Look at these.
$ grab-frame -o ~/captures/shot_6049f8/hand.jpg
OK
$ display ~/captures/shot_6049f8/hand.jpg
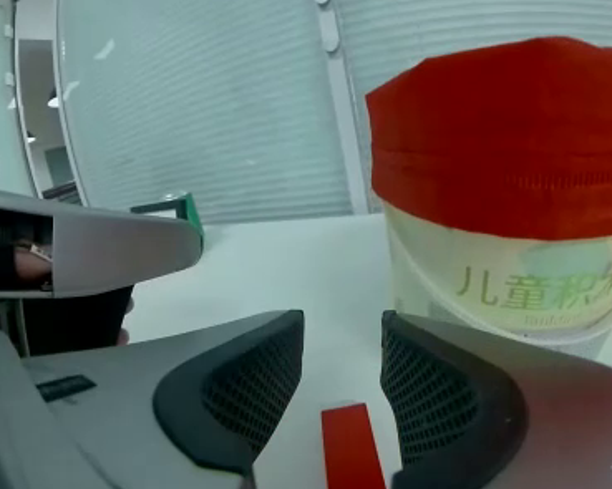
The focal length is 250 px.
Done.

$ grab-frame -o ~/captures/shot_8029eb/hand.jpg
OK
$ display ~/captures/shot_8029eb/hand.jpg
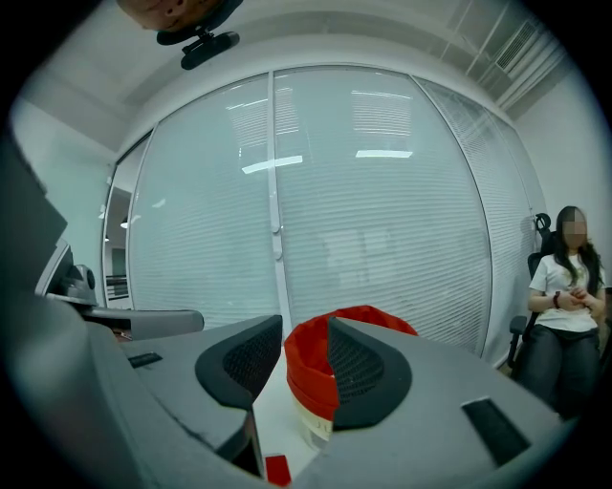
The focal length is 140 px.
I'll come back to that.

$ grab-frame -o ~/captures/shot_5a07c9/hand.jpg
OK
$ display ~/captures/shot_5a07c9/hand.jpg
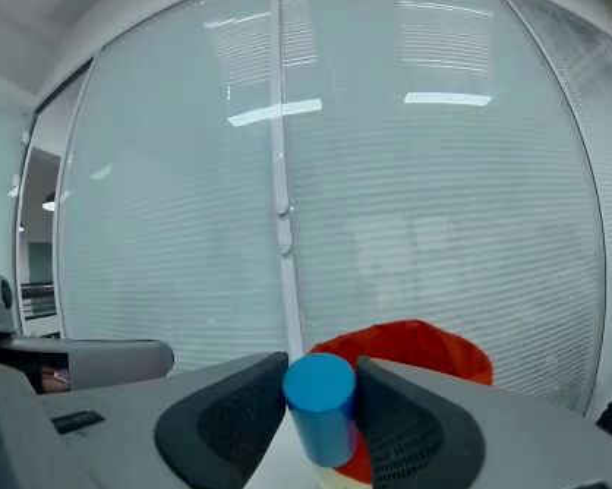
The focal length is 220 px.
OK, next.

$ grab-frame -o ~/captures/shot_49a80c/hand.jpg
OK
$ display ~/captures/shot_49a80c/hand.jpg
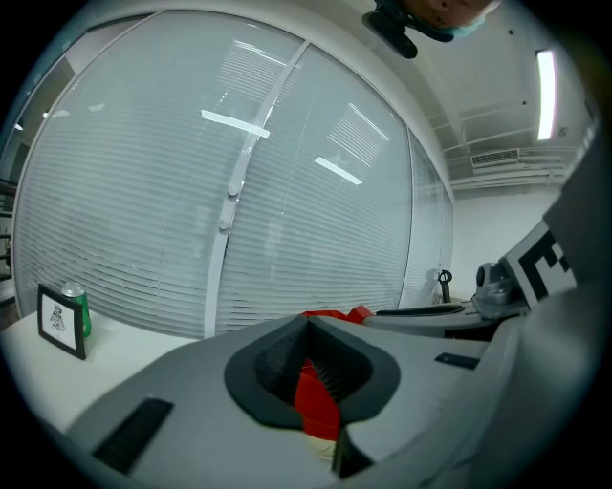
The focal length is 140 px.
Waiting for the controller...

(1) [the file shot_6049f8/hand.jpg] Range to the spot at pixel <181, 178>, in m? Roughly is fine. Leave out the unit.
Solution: 0.62
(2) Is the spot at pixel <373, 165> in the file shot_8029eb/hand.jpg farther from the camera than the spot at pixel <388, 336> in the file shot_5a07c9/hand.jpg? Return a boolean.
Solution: true
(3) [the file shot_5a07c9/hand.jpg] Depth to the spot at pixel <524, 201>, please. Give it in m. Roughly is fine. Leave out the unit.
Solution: 0.43
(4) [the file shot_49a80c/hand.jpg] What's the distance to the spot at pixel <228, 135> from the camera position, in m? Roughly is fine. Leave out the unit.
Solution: 0.35
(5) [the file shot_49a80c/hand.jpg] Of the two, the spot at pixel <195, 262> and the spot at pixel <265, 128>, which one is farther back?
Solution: spot at pixel <265, 128>
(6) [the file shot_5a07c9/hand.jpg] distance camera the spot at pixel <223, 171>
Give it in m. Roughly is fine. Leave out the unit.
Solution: 0.57
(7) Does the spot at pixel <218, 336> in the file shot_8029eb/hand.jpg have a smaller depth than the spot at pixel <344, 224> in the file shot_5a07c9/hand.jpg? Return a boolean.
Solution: true
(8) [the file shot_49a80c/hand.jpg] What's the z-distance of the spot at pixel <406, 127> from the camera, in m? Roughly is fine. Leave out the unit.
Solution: 0.93
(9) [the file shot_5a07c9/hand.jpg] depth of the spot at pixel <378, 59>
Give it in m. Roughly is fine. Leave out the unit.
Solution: 0.51
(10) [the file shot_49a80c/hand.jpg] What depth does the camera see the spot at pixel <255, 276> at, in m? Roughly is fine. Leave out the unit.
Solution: 0.41
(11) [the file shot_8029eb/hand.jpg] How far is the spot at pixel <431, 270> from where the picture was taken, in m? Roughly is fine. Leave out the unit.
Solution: 0.46
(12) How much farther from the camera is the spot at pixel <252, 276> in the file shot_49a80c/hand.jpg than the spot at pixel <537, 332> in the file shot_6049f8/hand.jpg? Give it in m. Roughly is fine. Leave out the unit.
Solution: 0.31
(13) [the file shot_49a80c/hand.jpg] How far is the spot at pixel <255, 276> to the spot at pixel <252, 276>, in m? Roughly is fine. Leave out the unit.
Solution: 0.01
